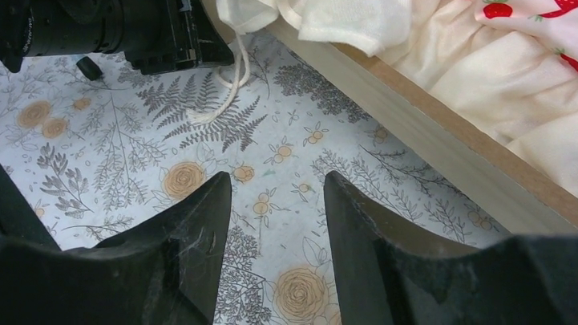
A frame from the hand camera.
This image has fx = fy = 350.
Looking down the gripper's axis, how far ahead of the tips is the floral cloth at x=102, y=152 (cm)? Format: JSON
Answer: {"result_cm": 13.3}
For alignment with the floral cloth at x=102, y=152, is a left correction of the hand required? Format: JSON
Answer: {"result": true}
